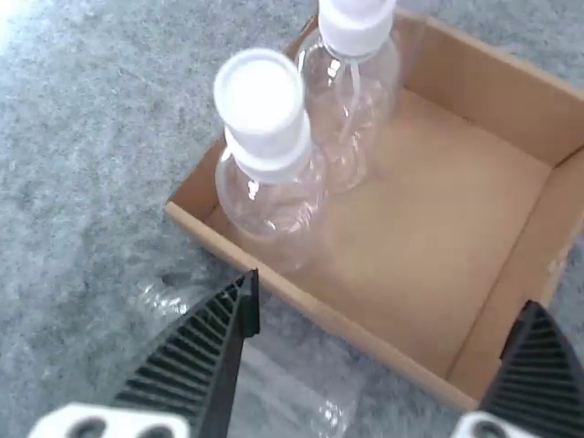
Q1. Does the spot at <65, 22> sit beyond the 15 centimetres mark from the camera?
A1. Yep

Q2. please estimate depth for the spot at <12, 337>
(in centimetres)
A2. It's about 20.9 centimetres away.

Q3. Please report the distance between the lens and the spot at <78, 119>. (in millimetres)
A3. It's about 250 millimetres away.

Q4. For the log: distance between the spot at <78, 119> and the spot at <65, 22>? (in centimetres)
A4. Approximately 8.0 centimetres.

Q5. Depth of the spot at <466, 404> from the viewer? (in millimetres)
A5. It's about 150 millimetres away.

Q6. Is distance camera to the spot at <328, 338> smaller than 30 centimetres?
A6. Yep

